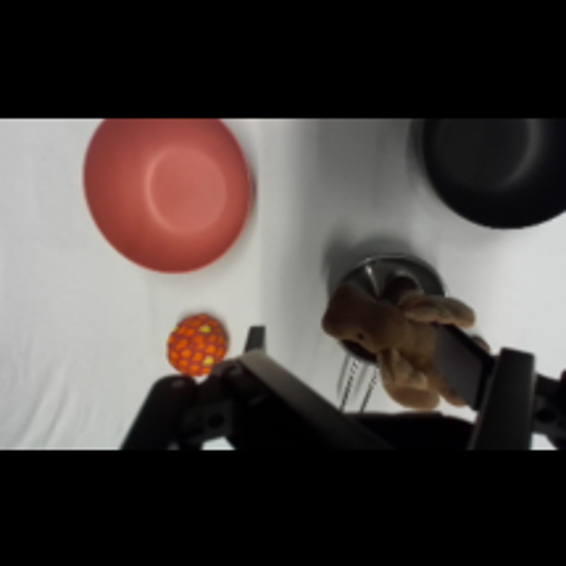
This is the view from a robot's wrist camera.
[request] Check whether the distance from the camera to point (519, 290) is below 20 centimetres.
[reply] No
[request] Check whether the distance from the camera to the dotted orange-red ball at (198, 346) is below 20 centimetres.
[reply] No
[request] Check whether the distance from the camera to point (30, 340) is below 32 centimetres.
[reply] No
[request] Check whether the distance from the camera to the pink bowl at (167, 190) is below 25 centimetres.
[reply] No
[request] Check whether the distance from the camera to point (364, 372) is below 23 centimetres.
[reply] No
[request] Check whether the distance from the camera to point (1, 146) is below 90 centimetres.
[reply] Yes
